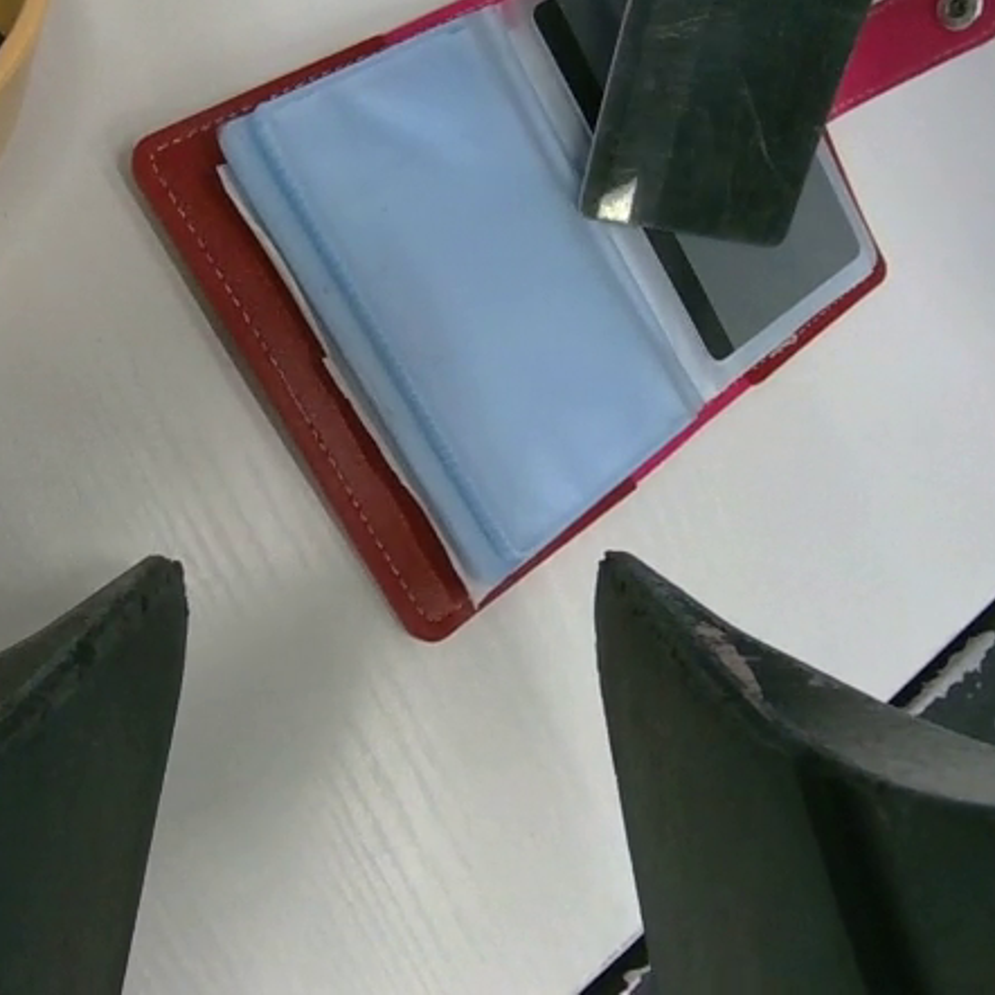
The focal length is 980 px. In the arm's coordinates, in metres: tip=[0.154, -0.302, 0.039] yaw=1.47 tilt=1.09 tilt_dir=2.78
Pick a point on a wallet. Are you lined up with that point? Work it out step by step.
Wallet: pixel (494, 343)
Where the gripper would land if it went straight down: (316, 582)
Offset right in the image ≈ 0.033 m
Offset up in the image ≈ 0.046 m
Image right, in the arm's axes = (cos(yaw), sin(yaw)) = (cos(1.47), sin(1.47)) = (0.101, 0.995)
Image up, in the arm's axes = (-sin(yaw), cos(yaw)) = (-0.995, 0.101)
Move = offset right × image right + offset up × image up = 0.033 × (0.101, 0.995) + 0.046 × (-0.995, 0.101) = (-0.042, 0.037) m
Goal = tip + move = (0.154, -0.302) + (-0.042, 0.037) = (0.112, -0.265) m
Length of the move = √((-0.042)² + 0.037²) = 0.056 m
Lined up (within 0.02 m)? 0.056 ≥ 0.02, so no
